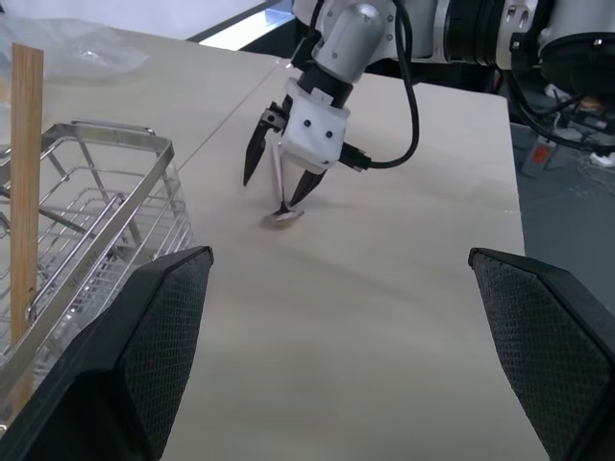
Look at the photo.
| point (x=228, y=199) range from camera | 392 mm |
| camera-to-point (x=134, y=328) distance | 61 mm |
| point (x=191, y=303) z distance from camera | 86 mm |
| sensor-to-point (x=20, y=88) distance | 134 mm |
| distant one of point (x=558, y=285), point (x=80, y=132) | point (x=80, y=132) |
| point (x=268, y=114) depth estimate | 332 mm |
| distance point (x=228, y=199) to point (x=558, y=285) | 348 mm |
| point (x=20, y=88) to point (x=191, y=303) dist | 113 mm |
